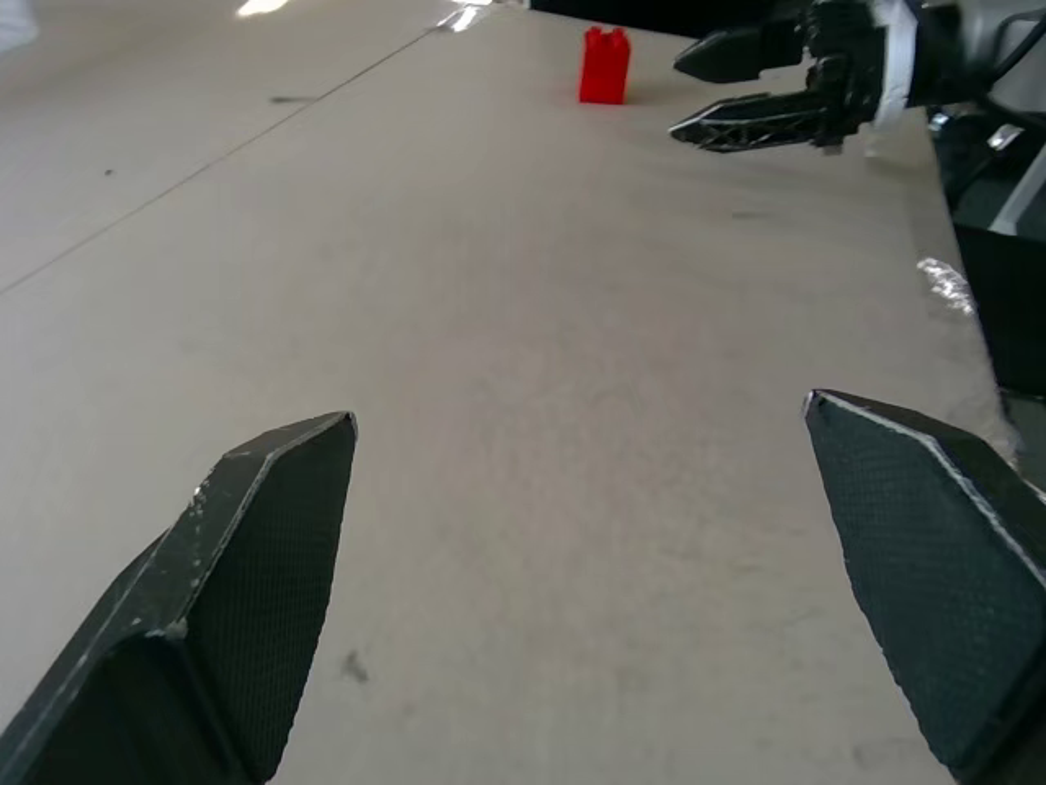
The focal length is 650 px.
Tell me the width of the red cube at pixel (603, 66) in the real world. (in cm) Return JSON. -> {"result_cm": 3.1}
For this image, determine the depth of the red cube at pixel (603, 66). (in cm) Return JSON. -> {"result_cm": 40.1}
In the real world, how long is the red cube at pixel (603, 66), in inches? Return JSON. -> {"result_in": 1.7}
